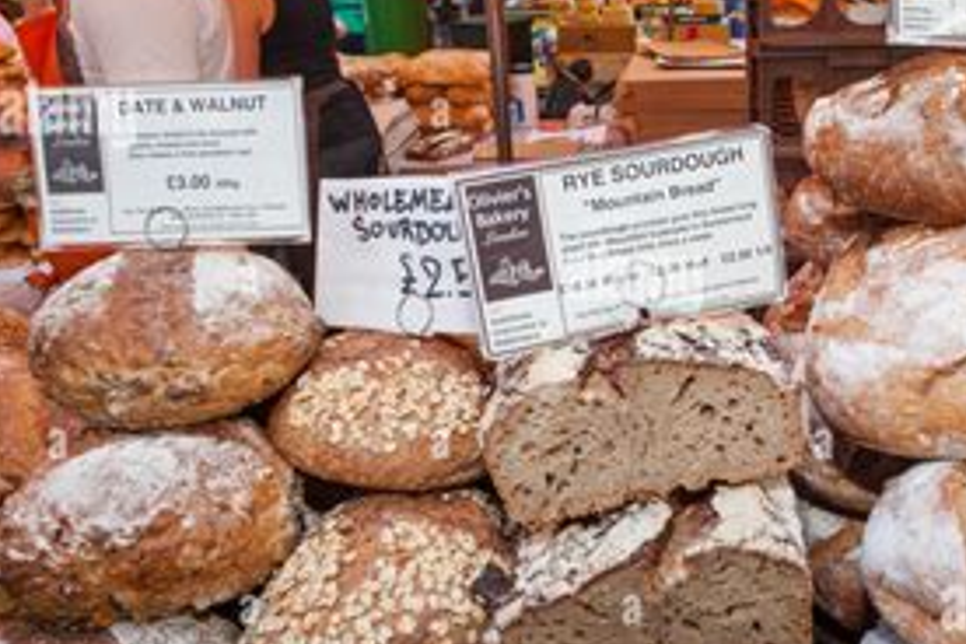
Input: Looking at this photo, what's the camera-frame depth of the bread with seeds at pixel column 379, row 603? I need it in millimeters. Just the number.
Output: 681
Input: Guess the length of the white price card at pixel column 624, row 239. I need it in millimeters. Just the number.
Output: 215
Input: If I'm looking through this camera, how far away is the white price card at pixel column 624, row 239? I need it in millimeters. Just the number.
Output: 746
